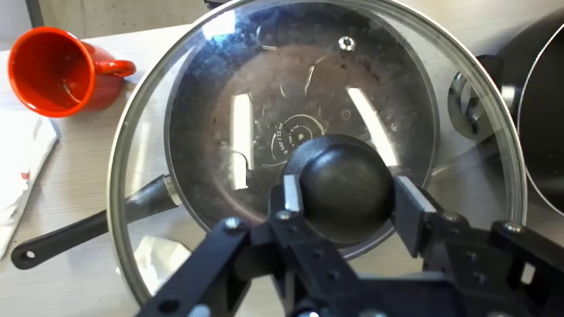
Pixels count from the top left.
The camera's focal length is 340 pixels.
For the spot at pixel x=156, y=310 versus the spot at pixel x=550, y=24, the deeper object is the spot at pixel x=550, y=24.
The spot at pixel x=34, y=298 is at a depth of 19.0 in.
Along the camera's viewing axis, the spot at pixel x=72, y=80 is 17.0 in out.
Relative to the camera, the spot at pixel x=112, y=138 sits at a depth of 17.5 in.
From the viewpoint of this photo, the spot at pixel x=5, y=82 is 17.0 in away.
